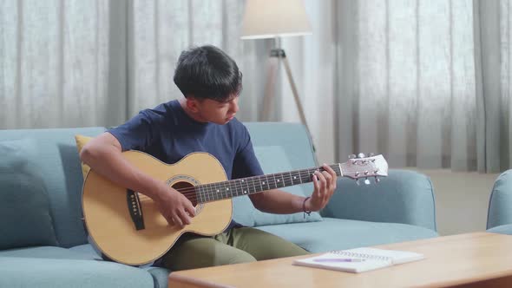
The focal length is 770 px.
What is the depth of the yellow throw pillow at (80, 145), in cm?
234.6
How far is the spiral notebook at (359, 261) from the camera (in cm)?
168.5
